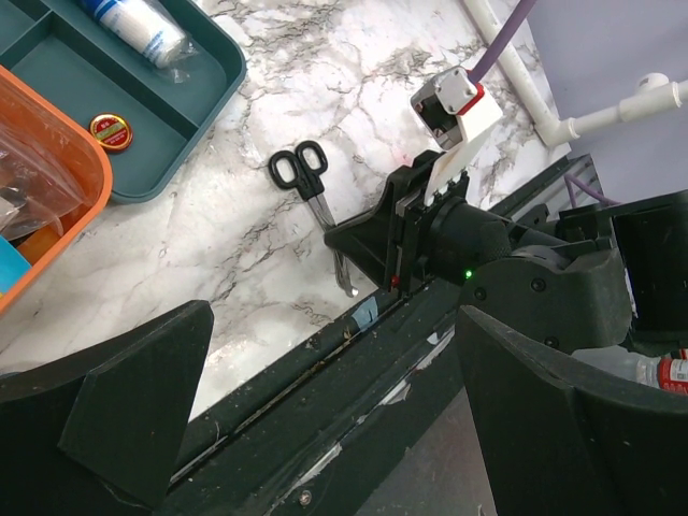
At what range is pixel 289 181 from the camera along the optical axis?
369 millimetres

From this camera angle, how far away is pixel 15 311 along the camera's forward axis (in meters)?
0.24

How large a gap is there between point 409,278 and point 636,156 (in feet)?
2.05

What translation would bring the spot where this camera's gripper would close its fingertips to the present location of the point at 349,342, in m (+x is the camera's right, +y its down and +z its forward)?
(0.009, 0.056, 0.248)

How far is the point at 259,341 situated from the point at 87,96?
21.0 cm

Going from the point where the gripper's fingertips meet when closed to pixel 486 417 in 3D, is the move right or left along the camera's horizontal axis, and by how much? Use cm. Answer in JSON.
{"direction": "right", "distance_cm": 4.4}

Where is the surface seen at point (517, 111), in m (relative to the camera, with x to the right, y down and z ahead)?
(0.258, -0.229, 0.631)

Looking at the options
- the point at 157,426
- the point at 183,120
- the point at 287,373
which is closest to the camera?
the point at 157,426

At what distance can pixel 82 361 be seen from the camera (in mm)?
90

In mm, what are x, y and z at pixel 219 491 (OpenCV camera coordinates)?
(-92, 165, 302)

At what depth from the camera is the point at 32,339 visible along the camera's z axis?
0.25 metres

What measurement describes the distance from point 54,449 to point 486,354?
0.10 meters

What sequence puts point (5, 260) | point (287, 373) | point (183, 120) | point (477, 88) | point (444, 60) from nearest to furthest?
point (5, 260) → point (477, 88) → point (183, 120) → point (287, 373) → point (444, 60)

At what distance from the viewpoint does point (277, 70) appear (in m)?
0.38

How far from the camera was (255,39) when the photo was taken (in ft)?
1.20

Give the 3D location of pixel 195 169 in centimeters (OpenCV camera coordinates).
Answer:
(-11.5, -7.1, 31.9)

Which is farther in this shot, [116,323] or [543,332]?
[116,323]

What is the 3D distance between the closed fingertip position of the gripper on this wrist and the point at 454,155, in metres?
0.15

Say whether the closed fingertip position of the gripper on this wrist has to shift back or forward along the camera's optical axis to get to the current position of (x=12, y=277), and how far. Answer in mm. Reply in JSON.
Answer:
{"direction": "forward", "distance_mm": 28}

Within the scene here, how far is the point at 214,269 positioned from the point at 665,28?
723 mm

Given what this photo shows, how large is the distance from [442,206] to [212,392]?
0.694ft

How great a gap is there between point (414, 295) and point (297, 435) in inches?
7.39

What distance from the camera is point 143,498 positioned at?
101 millimetres

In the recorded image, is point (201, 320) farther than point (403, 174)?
No

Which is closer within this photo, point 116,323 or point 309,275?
point 116,323

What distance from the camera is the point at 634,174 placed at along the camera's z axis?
2.349 feet

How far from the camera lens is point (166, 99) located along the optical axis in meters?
0.31
